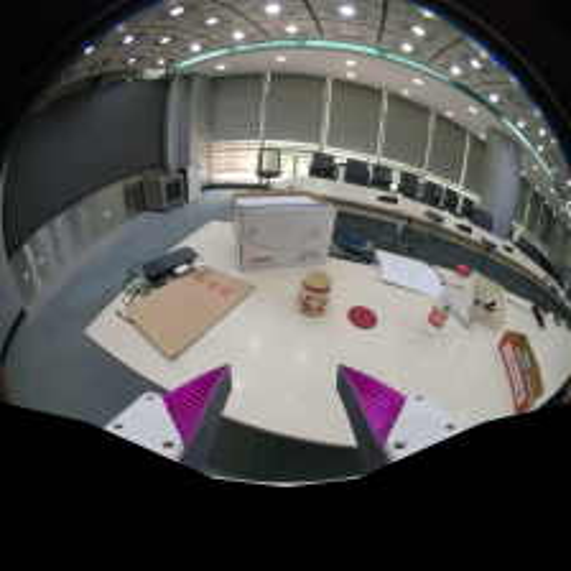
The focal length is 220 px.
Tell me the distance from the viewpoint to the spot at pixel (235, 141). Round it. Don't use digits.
Four hundred thirty-nine centimetres.
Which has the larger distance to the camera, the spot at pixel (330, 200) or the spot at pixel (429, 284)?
The spot at pixel (330, 200).
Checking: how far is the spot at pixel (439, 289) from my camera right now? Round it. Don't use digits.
Seventy-five centimetres.
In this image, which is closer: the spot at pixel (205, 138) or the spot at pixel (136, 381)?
The spot at pixel (136, 381).
